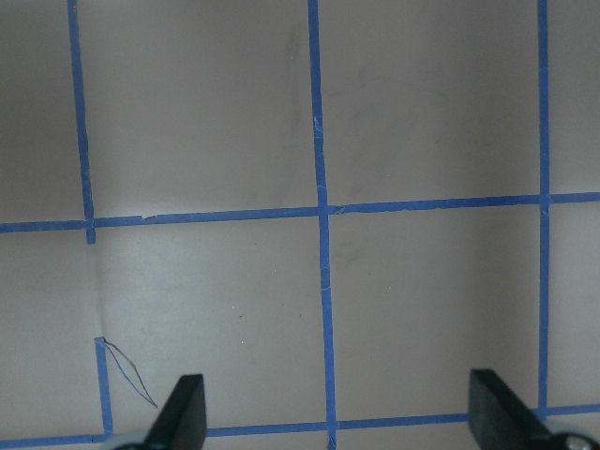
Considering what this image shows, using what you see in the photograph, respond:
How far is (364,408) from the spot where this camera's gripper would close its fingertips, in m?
0.359

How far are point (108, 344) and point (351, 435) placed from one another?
0.935 ft

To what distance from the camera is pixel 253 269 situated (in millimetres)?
466

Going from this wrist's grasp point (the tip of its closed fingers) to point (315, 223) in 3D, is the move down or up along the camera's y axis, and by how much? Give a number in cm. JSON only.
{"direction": "up", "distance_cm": 5.9}

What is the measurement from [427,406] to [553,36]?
0.418 meters

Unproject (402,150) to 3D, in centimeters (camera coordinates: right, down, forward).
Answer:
(10.6, -7.8, 45.8)

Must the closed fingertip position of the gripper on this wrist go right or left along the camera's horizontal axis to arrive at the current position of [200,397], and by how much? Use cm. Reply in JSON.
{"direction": "left", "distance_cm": 4.4}

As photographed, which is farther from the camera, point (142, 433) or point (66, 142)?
point (142, 433)

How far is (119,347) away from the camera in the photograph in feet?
1.547

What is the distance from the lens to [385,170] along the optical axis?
459 mm

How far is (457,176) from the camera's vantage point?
1.513 feet

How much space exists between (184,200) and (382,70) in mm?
246

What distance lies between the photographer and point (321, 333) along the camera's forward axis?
0.474m

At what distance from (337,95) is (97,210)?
27.7 cm

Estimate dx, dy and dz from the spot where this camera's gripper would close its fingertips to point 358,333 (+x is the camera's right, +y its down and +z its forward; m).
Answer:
(0.050, 0.060, 0.315)

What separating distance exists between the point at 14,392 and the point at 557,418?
604 millimetres

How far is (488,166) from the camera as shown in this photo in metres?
0.461

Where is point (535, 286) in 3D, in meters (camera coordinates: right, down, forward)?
(0.254, 0.067, 0.474)

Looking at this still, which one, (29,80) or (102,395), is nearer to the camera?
(29,80)

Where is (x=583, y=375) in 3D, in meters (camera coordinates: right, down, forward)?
(0.315, 0.168, 0.485)

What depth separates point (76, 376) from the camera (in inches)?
18.64

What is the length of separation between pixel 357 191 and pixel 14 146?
0.359m

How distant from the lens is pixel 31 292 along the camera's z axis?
46.4 cm

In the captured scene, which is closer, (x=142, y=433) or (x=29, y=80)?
(x=29, y=80)

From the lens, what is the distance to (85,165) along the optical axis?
1.483 feet
